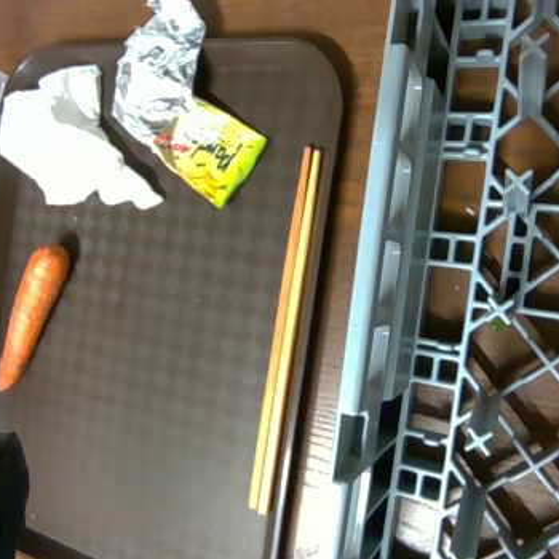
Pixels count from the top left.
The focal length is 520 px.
In a left-to-right mirrored copy of this picture, which half holds the carrot: right or left? Right
Of the right or left border of the picture, which does the carrot sit nearer to? Left
